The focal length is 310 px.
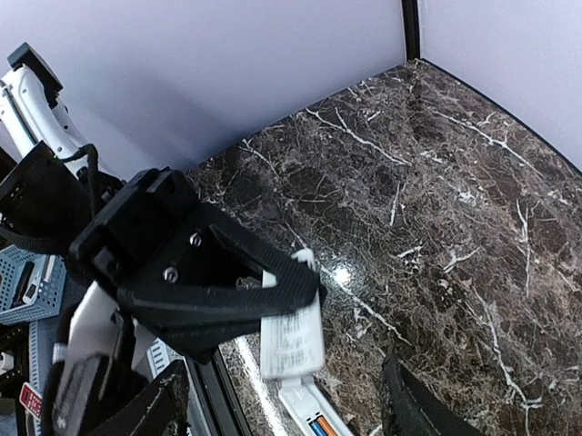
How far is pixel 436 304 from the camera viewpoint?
1.242 feet

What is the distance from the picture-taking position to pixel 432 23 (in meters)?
0.608

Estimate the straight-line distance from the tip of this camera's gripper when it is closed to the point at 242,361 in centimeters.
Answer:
35.8

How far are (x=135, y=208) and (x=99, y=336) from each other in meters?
0.068

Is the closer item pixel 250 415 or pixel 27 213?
pixel 27 213

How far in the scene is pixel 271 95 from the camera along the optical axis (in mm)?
688

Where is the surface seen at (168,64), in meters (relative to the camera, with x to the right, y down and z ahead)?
(-0.226, -0.305, 0.539)

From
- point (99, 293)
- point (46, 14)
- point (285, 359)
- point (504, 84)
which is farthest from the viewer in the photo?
point (504, 84)

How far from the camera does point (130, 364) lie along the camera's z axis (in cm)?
12.6

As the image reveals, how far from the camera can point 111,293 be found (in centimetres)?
13.6

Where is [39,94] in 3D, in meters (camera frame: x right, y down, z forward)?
(-0.271, -0.138, 0.255)

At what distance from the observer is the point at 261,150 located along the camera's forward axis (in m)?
0.648

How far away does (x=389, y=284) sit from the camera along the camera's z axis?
16.37 inches

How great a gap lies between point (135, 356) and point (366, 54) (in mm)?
807

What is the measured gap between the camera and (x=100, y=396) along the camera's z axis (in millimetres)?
102

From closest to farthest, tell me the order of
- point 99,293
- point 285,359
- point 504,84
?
point 285,359 < point 99,293 < point 504,84

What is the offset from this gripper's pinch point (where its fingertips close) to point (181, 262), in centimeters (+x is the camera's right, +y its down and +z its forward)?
(-4.7, -3.2, 4.3)

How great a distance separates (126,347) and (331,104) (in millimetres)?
662

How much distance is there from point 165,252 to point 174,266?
0.40 inches

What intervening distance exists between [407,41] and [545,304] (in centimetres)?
72.4

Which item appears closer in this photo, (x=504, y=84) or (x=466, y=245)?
(x=466, y=245)

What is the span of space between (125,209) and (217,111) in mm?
579

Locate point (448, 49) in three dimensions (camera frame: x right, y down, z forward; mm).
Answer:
(410, -417, 615)

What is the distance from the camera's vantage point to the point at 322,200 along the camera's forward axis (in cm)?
53.1

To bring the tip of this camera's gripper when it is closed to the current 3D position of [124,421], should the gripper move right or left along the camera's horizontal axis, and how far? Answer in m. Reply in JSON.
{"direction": "left", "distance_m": 0.038}

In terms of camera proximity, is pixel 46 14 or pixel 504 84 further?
pixel 504 84

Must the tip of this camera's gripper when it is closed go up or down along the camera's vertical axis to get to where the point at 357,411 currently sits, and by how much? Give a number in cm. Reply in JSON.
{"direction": "down", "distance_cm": 19.1}
